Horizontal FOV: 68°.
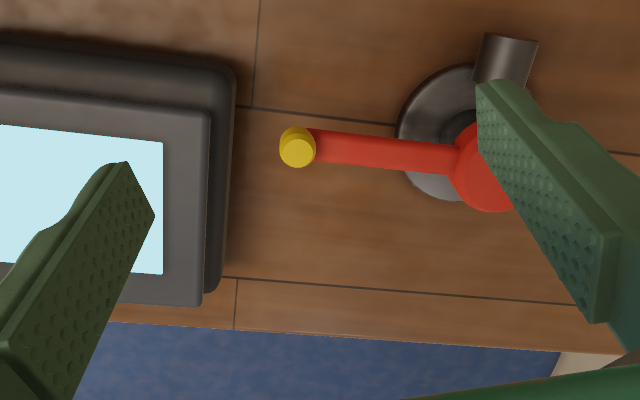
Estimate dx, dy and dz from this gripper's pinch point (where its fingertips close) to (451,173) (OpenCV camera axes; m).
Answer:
(0.082, -0.002, 0.134)

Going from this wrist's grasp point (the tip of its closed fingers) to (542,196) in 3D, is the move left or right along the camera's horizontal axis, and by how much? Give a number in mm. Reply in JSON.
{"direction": "right", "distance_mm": 52}

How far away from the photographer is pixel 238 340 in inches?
54.37

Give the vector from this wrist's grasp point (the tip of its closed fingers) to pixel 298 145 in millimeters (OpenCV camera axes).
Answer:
(-6, -15, 107)

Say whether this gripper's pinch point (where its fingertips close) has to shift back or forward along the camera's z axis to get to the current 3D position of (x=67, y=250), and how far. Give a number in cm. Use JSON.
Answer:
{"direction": "back", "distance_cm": 3.6}

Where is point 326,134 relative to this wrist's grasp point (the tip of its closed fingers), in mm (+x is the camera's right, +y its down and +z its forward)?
(9, -23, 120)

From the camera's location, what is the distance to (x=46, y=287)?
0.328ft

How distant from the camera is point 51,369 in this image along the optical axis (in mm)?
96

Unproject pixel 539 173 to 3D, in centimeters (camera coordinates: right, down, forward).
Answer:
(4.5, -0.5, 9.8)

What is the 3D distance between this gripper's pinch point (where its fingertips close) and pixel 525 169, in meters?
0.065

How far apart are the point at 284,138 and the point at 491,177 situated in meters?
0.120

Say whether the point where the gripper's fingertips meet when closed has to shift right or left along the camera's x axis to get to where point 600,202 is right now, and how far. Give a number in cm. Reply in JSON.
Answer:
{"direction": "right", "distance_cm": 5.3}

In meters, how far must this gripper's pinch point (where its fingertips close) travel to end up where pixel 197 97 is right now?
0.147

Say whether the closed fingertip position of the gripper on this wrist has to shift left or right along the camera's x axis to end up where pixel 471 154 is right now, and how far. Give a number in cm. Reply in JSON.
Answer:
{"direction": "right", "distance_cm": 9.0}

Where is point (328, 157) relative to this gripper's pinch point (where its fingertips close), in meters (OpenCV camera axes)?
(0.010, -0.011, 0.124)

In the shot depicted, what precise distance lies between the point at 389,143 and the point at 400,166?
0.016 meters

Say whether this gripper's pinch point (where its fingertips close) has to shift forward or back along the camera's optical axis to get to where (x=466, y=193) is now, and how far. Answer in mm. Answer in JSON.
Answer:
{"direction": "forward", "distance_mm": 131}

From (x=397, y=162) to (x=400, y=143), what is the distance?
0.44 inches

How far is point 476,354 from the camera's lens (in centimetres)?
146.3

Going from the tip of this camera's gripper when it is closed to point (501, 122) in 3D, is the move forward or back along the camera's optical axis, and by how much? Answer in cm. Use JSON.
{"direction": "back", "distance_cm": 2.9}
